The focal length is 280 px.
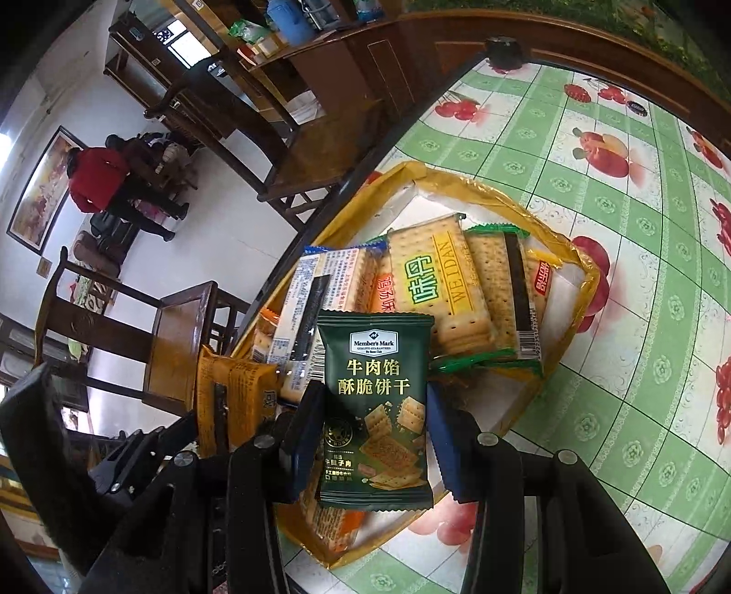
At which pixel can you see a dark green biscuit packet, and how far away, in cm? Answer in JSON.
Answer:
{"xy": [375, 411], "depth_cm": 11.1}

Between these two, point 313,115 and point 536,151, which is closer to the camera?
point 536,151

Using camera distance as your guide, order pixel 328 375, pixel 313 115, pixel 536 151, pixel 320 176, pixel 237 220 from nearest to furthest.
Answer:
pixel 328 375
pixel 536 151
pixel 320 176
pixel 313 115
pixel 237 220

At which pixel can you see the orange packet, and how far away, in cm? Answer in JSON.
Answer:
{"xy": [233, 398], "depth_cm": 14.5}

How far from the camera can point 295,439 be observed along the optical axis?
7.8 cm

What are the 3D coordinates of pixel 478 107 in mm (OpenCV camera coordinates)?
(135, -264, 270)

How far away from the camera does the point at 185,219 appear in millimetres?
2159

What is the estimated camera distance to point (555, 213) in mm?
195

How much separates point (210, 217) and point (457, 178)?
230.9 cm

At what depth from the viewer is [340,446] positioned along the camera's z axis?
0.361 feet

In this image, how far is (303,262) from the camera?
198mm

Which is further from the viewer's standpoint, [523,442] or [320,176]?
[320,176]

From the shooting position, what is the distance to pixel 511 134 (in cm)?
23.8

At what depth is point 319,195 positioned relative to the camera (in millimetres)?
893

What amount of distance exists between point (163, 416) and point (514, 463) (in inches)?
78.79

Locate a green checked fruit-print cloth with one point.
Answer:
(617, 206)

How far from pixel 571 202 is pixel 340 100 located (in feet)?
4.802

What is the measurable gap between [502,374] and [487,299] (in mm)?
49

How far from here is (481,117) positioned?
262 millimetres

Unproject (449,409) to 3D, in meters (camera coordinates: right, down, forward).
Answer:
(0.027, 0.034, 0.093)
